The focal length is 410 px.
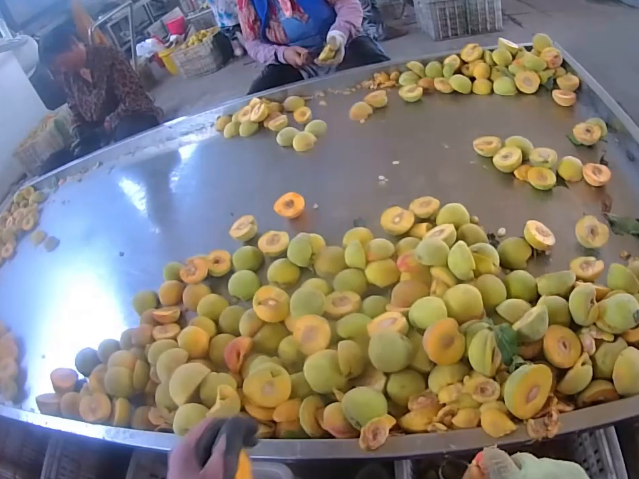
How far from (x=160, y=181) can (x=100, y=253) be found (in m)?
0.352

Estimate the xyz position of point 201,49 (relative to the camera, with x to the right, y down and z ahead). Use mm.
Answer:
(-971, -1549, 3003)

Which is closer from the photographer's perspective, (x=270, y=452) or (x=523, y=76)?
(x=270, y=452)

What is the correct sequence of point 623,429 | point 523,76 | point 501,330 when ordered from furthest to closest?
point 523,76, point 623,429, point 501,330

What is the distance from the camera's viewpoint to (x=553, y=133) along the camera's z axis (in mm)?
789

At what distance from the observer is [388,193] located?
0.792 meters

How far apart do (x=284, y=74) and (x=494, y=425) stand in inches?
51.50

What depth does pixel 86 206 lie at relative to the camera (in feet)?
4.170

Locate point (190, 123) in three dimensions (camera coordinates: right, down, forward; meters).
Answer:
(-0.440, -0.396, 1.308)

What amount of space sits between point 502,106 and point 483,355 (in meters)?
0.725

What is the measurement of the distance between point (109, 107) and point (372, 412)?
1.715 metres

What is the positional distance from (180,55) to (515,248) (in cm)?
320.5

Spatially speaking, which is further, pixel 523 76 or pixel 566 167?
pixel 523 76

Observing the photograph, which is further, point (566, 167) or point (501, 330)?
point (566, 167)

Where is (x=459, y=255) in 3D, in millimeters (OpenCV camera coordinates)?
(197, 22, 557)

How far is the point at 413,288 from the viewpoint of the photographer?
0.580 meters

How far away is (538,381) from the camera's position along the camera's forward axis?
0.384 m

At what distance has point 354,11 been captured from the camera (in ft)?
4.236

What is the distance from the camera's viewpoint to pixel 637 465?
20.20 inches

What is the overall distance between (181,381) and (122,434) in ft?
0.510

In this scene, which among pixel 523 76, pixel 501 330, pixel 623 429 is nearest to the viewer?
pixel 501 330

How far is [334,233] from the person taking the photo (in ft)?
2.532

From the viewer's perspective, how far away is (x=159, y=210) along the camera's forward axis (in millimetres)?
1394
